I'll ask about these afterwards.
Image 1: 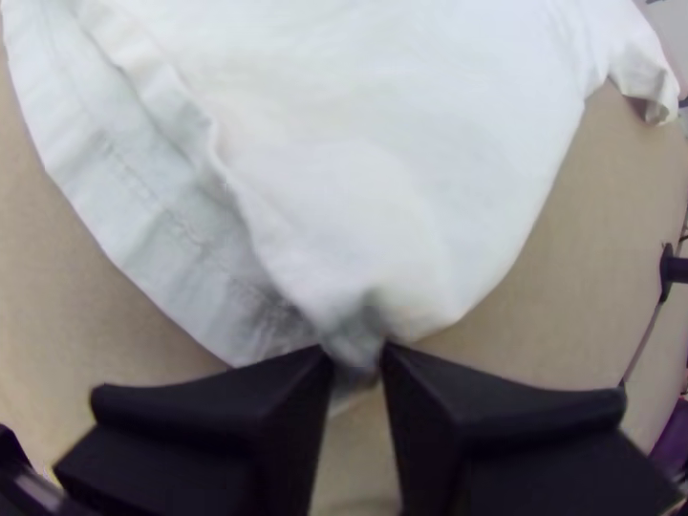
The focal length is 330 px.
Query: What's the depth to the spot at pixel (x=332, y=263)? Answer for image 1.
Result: 11.7 cm
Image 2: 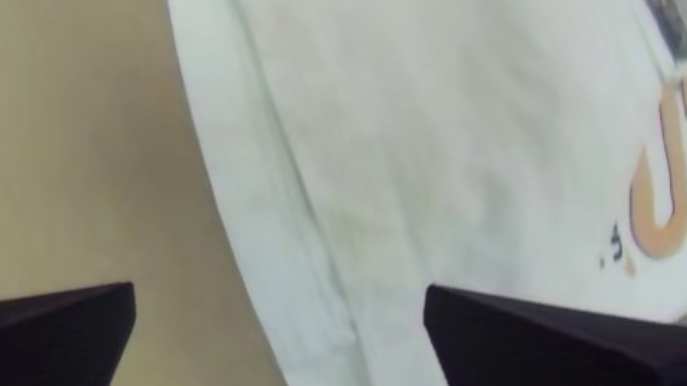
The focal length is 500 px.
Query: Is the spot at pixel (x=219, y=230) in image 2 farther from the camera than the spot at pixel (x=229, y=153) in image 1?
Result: Yes
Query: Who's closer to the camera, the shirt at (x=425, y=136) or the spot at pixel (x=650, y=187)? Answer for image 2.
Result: The shirt at (x=425, y=136)
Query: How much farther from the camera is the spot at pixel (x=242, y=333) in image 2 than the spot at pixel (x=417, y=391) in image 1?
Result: 12.3 cm
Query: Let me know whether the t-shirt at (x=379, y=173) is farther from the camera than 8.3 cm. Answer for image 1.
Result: Yes
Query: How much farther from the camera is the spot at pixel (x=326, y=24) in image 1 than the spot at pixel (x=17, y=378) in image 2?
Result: 5.8 cm
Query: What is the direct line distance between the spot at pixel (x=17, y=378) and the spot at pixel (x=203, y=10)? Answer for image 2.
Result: 14.1 cm
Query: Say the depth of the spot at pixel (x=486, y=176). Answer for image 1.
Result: 14.3 cm
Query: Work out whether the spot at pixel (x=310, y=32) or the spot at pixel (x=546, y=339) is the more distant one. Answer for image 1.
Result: The spot at pixel (x=546, y=339)
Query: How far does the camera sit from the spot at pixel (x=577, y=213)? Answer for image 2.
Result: 20.6 cm
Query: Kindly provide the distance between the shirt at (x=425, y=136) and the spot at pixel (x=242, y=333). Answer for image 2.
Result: 10.5 cm
